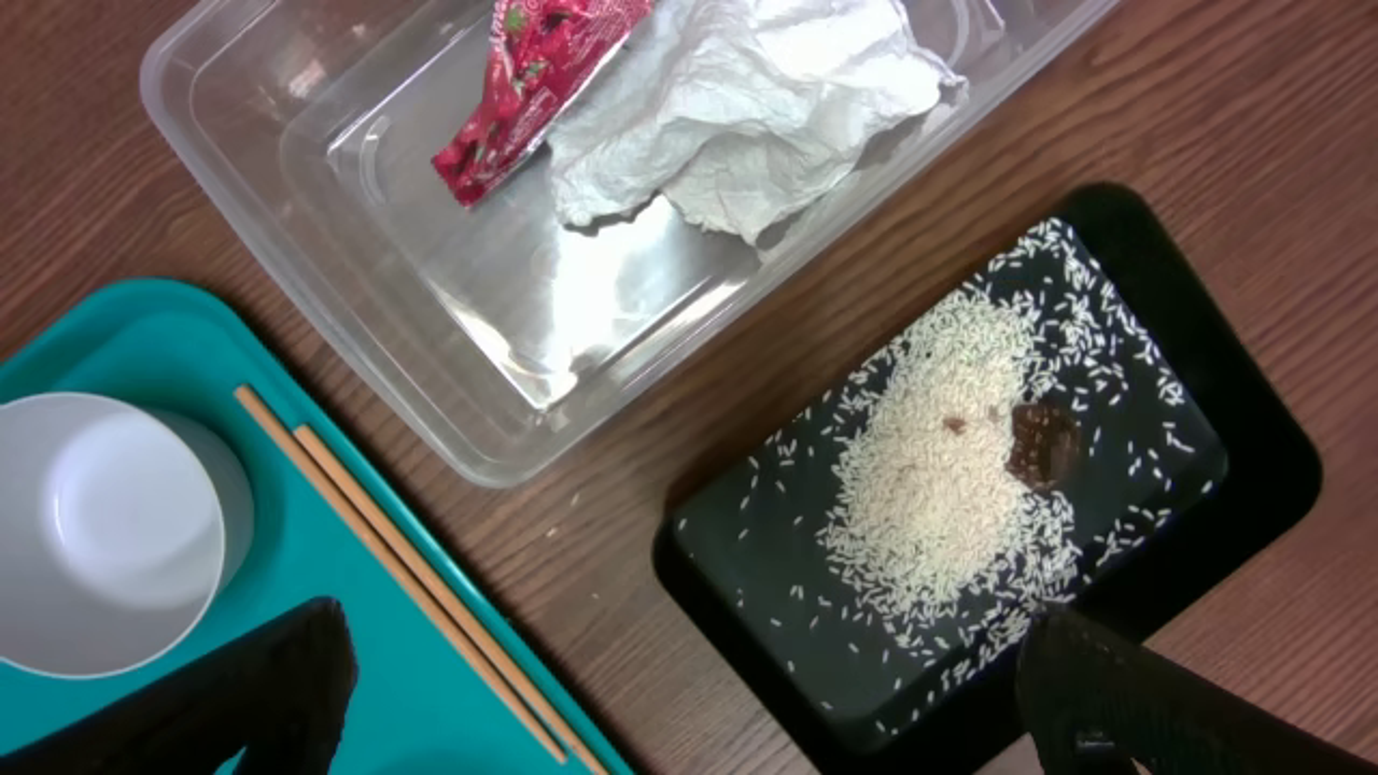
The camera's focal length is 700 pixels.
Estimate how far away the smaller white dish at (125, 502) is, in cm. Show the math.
Physical span ≈ 11.5 cm
Edges: (127, 405), (127, 670)
Span in the image = 670 - 405 = 265 px
Depth = focal length · physical span / span in the image = 700 · 11.5 / 265 = 30.4 cm
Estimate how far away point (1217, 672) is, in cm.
37.1
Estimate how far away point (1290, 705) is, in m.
0.374
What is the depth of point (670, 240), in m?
0.331
